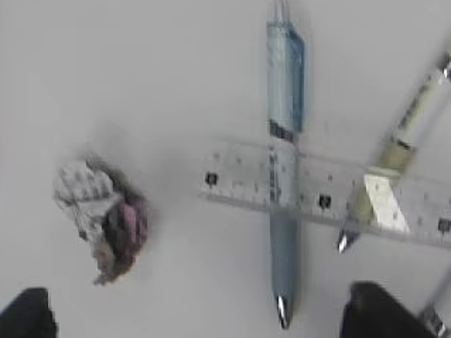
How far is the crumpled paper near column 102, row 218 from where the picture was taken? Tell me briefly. Around 30.1 centimetres.
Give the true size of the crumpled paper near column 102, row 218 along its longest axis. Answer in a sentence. I make the crumpled paper near column 102, row 218 about 5.3 centimetres.
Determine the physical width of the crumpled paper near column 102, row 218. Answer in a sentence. It measures about 3.4 centimetres.
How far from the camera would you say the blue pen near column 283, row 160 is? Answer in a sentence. The blue pen near column 283, row 160 sits about 30.2 centimetres away.
